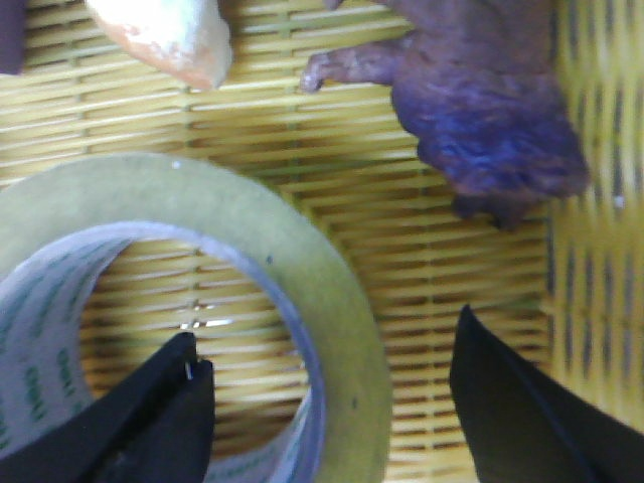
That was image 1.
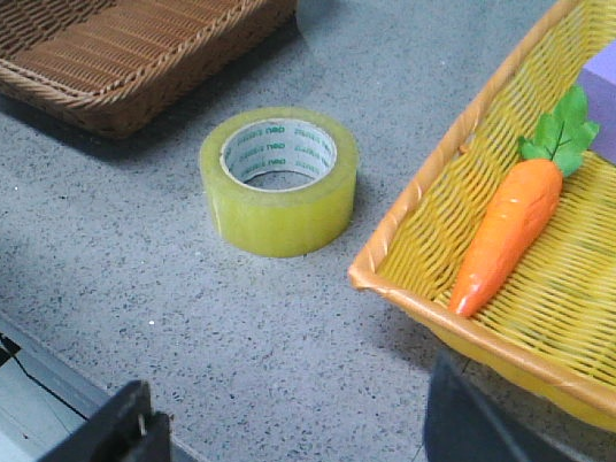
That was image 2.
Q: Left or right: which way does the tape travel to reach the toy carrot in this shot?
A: right
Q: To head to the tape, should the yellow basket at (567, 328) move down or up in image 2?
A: up
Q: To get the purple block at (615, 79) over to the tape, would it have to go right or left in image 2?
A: left
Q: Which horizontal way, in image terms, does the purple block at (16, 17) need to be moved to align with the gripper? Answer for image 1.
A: right
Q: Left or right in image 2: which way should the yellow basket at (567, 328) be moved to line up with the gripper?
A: left
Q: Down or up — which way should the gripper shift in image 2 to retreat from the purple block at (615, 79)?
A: down
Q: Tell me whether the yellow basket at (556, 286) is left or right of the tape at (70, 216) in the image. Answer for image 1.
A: right
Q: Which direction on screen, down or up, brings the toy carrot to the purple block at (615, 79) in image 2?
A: up
